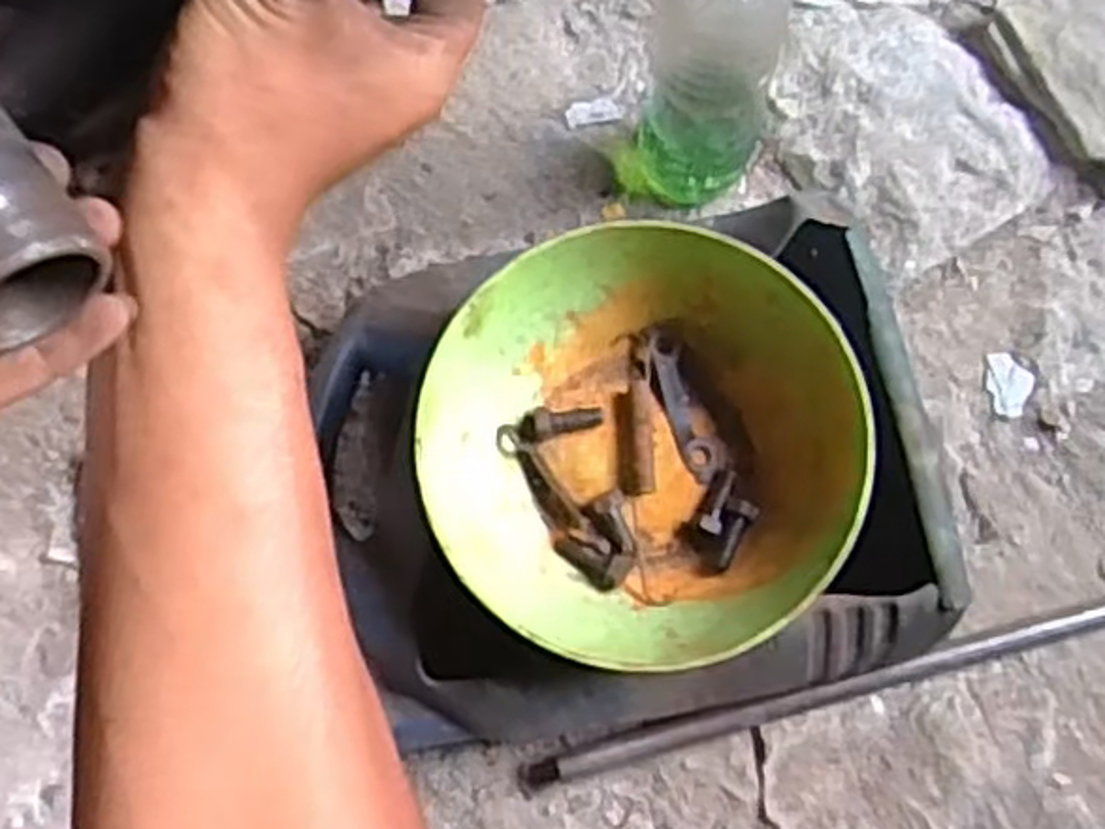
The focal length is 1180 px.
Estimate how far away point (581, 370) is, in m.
0.507
